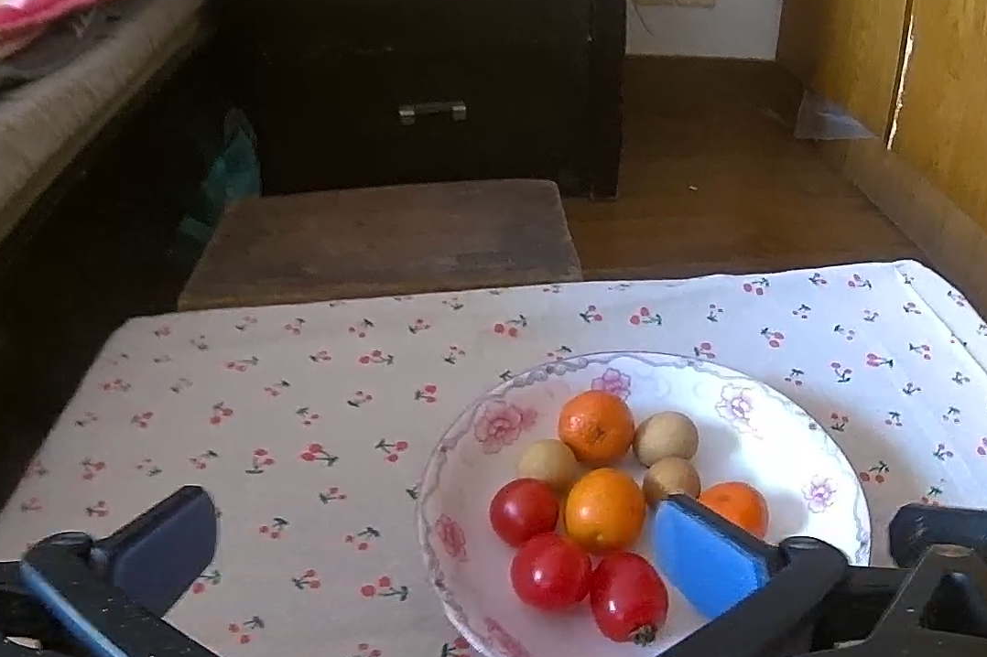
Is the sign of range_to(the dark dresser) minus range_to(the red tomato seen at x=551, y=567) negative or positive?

Positive

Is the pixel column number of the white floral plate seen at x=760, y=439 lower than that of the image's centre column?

No

